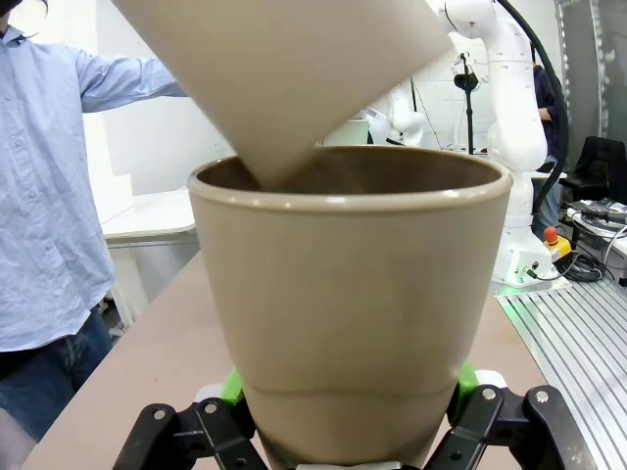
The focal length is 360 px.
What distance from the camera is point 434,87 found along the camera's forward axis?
3.08 metres

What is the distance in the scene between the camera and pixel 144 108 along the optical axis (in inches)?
81.89

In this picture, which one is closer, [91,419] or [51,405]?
[91,419]

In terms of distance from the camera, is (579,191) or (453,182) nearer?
(453,182)

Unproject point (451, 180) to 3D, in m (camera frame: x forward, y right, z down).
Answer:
(0.102, 0.042, -0.018)

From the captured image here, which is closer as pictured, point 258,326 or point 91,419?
point 258,326

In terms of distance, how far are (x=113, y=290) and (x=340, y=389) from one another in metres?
2.40

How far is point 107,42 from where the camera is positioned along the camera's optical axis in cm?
157.4

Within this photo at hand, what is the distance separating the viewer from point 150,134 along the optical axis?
216.7cm

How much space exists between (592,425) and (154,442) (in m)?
0.60

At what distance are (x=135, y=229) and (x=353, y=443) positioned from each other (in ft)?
4.01

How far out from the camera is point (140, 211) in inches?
53.64

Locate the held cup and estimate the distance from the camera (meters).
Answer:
(348,323), 0.064 meters

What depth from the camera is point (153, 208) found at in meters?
1.39

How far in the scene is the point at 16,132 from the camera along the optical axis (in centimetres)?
41.6

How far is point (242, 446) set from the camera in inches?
3.22

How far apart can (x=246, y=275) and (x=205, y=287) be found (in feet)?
2.06

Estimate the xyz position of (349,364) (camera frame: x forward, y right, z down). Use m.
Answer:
(0.069, 0.007, 0.025)
